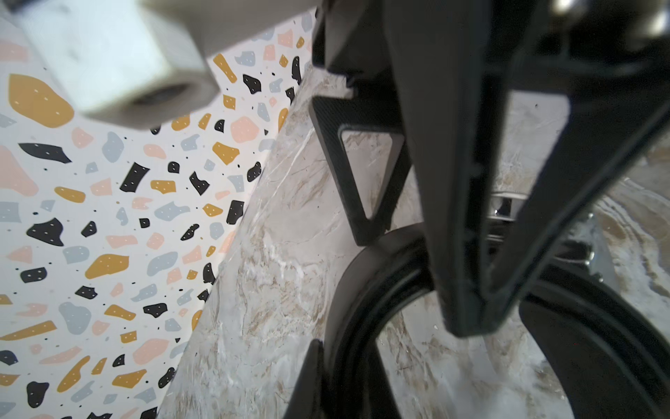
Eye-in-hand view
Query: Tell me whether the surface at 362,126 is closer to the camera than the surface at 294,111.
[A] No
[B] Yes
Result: B
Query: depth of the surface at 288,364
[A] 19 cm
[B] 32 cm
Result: B
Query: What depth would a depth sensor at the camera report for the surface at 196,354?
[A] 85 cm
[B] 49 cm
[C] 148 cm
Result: B
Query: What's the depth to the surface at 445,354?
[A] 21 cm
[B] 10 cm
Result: A
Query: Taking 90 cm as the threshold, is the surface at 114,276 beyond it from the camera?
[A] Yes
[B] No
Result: B
